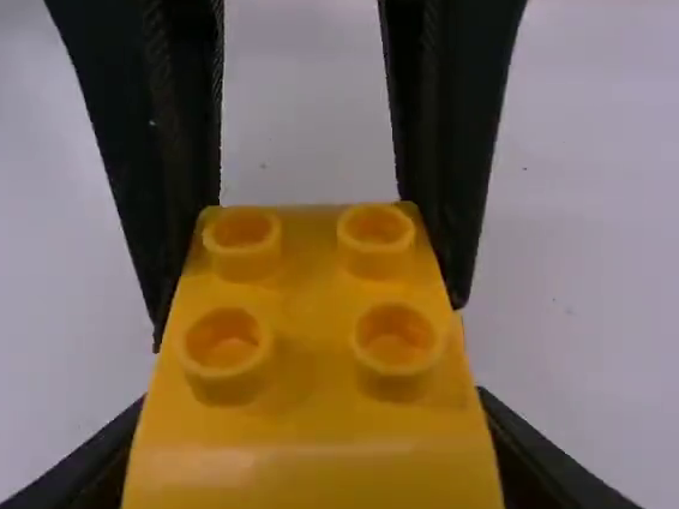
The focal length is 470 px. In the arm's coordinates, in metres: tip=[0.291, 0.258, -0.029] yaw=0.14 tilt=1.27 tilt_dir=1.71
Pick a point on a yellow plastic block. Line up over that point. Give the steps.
Yellow plastic block: pixel (311, 400)
Going straight down, the gripper lands at: (320, 415)
Error right in the picture ≈ -0.001 m
Error up in the picture ≈ -0.019 m (as if seen from straight overhead; perspective puts the point's pixel above the landing spot)
Picture right, in the arm's axes = (cos(yaw), sin(yaw)) = (cos(0.14), sin(0.14)) = (0.990, 0.140)
Picture up, in the arm's axes = (-sin(yaw), cos(yaw)) = (-0.140, 0.990)
Move = error right × picture right + error up × picture up = -0.001 × (0.990, 0.140) + (-0.019) × (-0.140, 0.990) = (0.002, -0.019) m
New position = tip + move = (0.291, 0.258) + (0.002, -0.019) = (0.293, 0.239) m
Distance to move = √(0.002² + (-0.019)²) = 0.019 m
Already lined up (within 0.02 m)? 0.019 < 0.02, so yes
